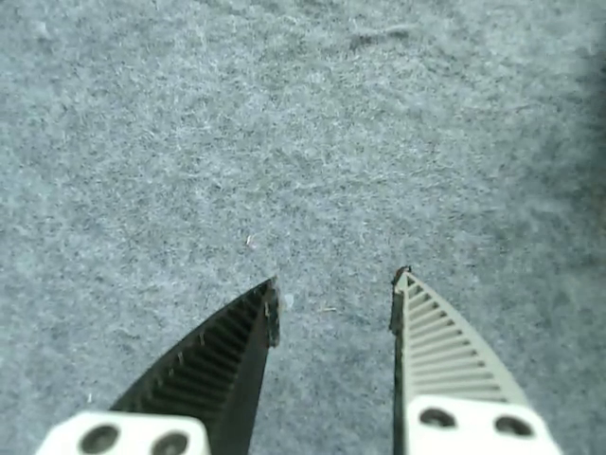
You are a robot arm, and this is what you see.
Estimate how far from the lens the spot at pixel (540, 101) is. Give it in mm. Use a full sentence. Relative to the camera, the spot at pixel (540, 101) sits at a depth of 146 mm.
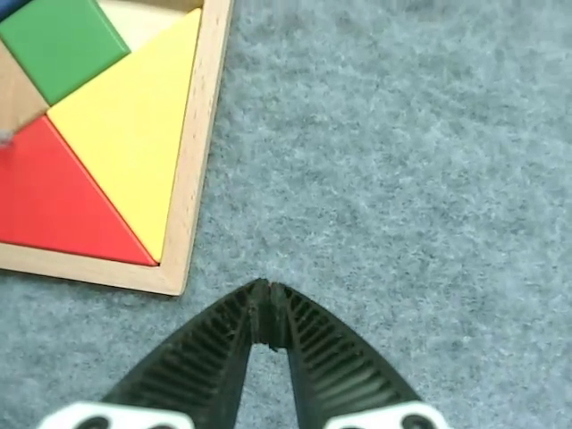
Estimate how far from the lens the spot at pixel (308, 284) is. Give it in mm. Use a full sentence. Relative to the camera, the spot at pixel (308, 284) sits at a depth of 165 mm.
